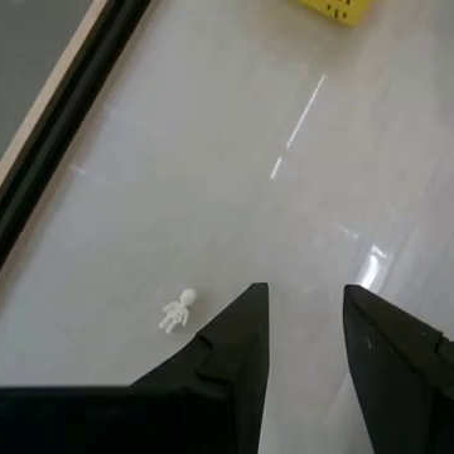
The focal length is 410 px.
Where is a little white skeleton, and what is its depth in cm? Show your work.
Location: (175, 309)
Opposite edges: (169, 332), (183, 292)
Span in the image = sqrt((183 - 169)^2 + (332 - 292)^2) = 42 px
Real span: about 3.1 cm
Distance from the camera = focal length * real span / span in the image = 410 * 3.1 / 42 = 30.3 cm
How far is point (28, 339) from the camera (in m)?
0.30
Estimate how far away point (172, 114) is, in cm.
32.5
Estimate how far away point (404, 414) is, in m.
0.07
